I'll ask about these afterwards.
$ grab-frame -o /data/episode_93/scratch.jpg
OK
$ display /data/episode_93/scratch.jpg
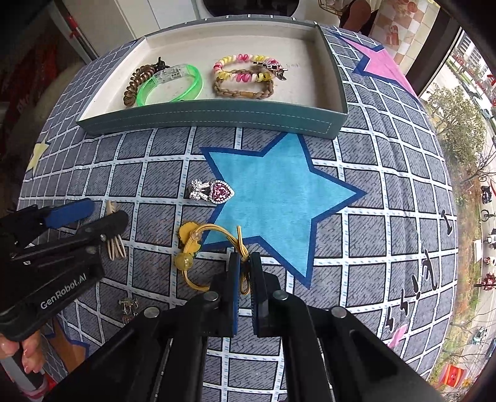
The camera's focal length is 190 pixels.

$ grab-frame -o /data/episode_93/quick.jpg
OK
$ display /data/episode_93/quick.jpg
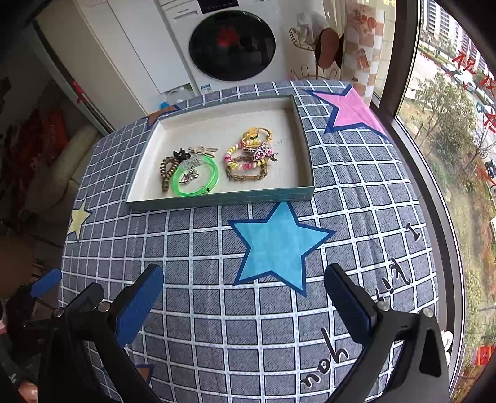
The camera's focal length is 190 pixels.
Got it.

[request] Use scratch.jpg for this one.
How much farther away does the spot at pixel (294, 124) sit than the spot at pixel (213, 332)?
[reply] Roughly 6 cm.
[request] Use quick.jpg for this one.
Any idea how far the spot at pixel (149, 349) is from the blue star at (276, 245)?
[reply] Looks like 24 cm.
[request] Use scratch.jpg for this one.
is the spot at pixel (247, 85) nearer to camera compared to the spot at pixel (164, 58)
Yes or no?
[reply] yes
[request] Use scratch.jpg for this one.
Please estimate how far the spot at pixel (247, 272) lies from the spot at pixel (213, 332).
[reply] 5 cm
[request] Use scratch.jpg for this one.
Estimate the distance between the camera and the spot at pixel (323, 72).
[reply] 15 cm.
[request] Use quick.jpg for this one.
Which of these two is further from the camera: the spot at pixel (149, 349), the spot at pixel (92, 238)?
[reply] The farther one is the spot at pixel (92, 238).
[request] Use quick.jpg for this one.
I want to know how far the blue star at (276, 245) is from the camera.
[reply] About 23 cm.
